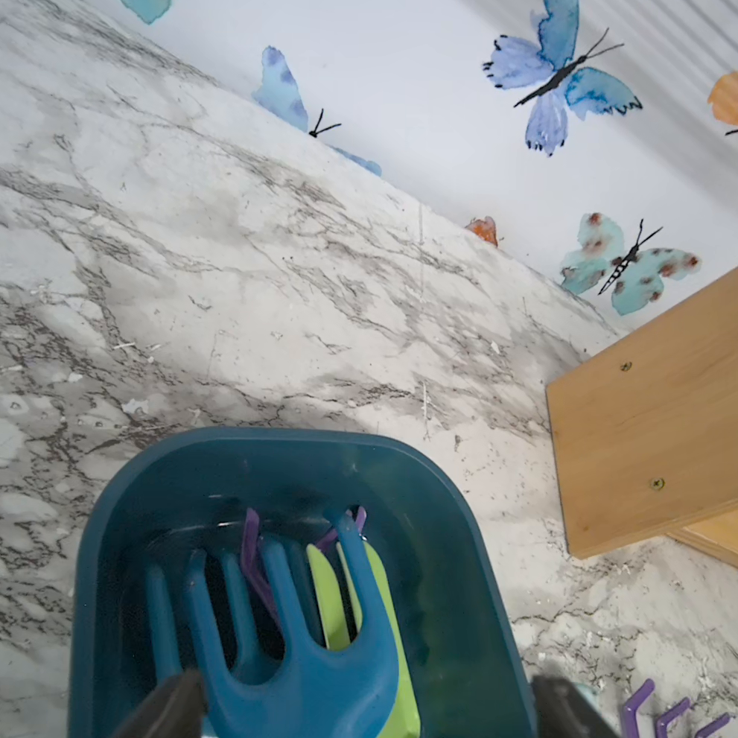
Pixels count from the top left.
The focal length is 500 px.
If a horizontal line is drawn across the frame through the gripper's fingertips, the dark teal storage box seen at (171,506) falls above it.
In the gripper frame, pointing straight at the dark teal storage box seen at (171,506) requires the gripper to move down.
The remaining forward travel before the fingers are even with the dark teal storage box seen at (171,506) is 0.115 m.
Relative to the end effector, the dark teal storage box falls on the left.
